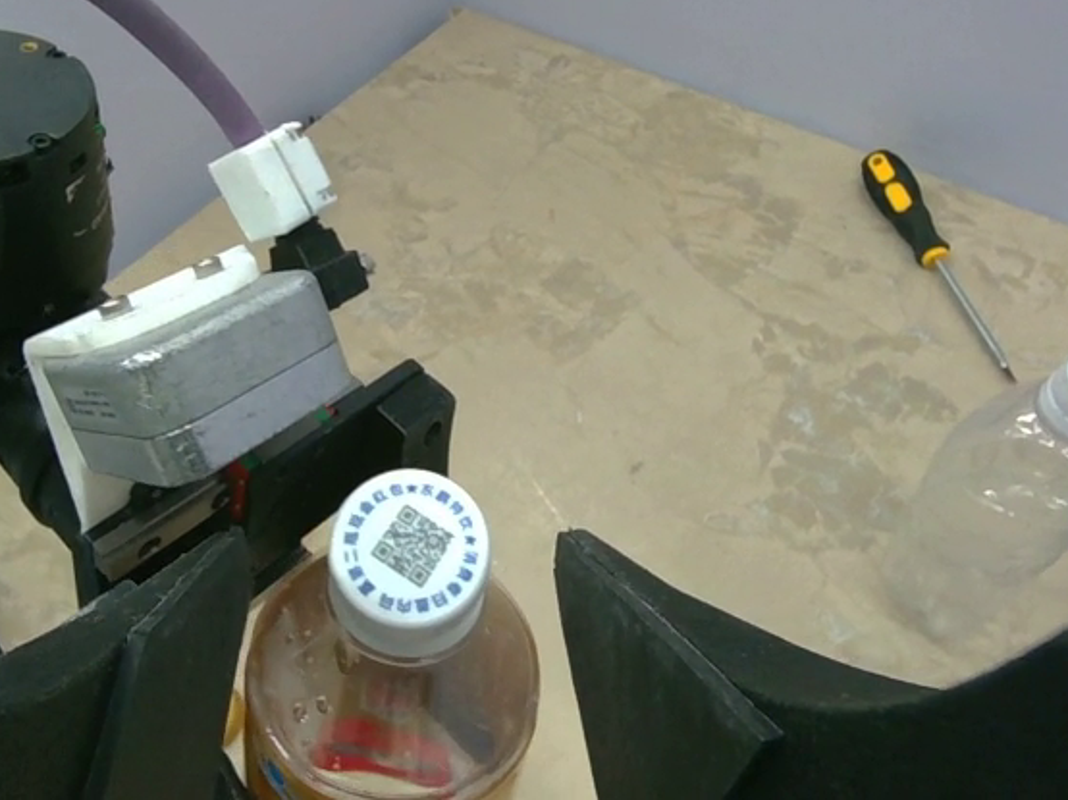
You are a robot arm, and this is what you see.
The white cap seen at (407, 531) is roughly 2.7 cm across.
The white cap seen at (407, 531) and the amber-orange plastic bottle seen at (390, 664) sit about 2.7 cm from each other.
